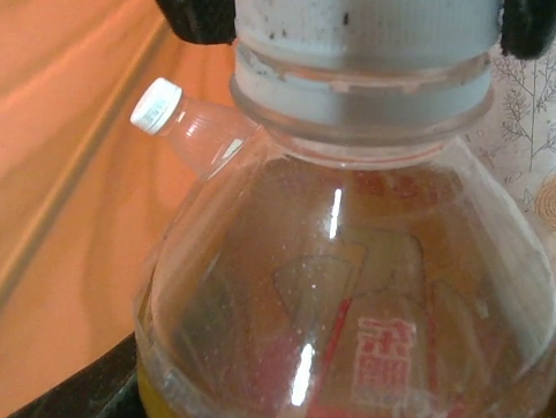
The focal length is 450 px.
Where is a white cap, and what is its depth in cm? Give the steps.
Position in the image: (156, 105)
Endpoints: (142, 130), (170, 82)
Size in pixels = √((170 − 142)² + (130 − 82)²) = 56 px
Physical size ≈ 3.9 cm
Depth = focal length × physical size / size in pixels = 450 × 3.9 / 56 = 31.3 cm
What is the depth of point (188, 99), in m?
0.333
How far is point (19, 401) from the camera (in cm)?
45.9
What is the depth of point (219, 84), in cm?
67.9
